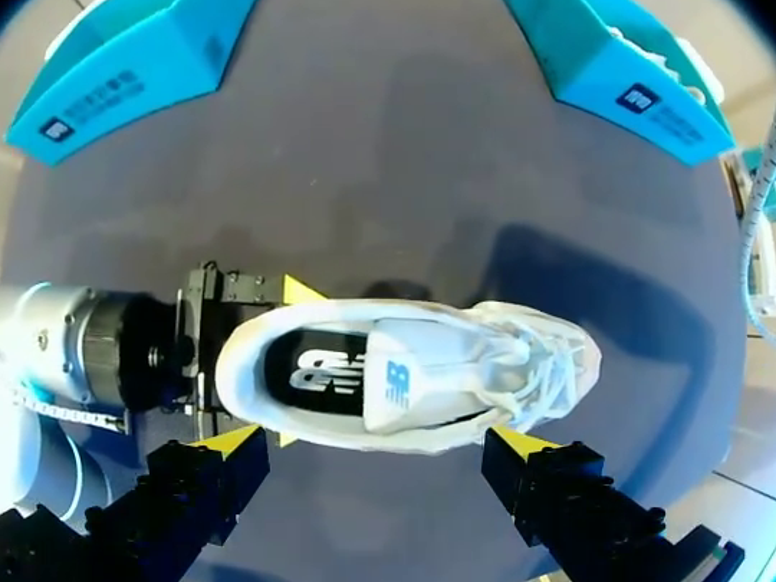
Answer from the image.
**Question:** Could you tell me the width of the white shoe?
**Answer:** ~3 inches.

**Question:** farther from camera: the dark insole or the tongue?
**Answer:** The dark insole.

